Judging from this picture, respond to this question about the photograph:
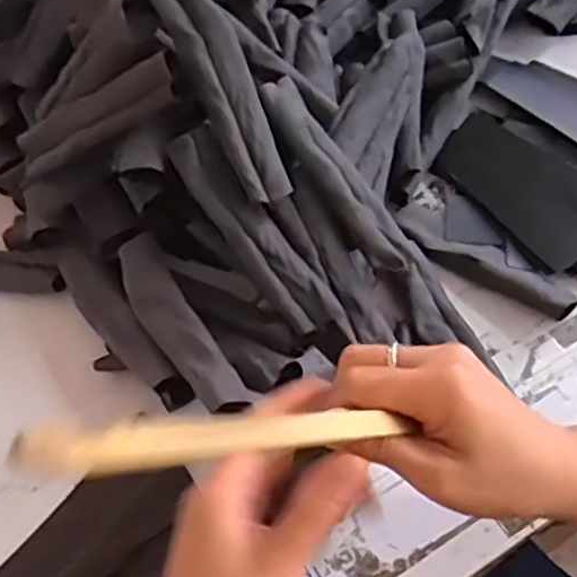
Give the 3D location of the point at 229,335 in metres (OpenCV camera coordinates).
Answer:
(-0.038, 0.032, 0.453)

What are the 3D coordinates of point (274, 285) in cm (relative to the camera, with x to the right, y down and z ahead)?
(-0.8, -0.1, 44.6)

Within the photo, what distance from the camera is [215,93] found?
44.1 cm

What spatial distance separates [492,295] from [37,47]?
1.274 ft

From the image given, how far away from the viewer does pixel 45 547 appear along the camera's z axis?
43.5cm

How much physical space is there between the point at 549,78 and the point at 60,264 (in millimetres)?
449

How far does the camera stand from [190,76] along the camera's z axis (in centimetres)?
44.3

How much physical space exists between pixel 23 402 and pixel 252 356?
0.584 feet

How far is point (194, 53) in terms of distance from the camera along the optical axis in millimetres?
441

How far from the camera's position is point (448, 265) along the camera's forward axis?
530 mm

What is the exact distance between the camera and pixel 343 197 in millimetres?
457

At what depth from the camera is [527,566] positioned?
21.87 inches

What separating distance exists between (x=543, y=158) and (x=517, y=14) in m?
0.163

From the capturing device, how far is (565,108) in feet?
1.939

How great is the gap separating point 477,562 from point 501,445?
152mm

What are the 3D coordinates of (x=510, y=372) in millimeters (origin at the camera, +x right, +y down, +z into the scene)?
(156, 60, 480)

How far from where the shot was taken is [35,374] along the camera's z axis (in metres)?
0.506

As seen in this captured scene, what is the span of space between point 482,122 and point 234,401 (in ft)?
1.107
